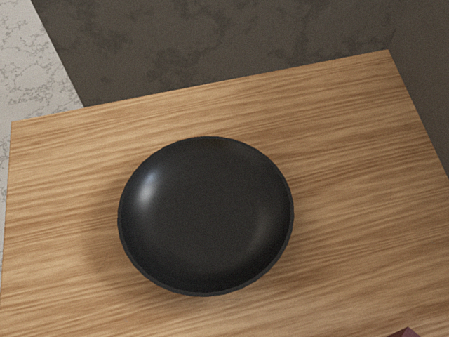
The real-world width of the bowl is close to 14.2 centimeters.
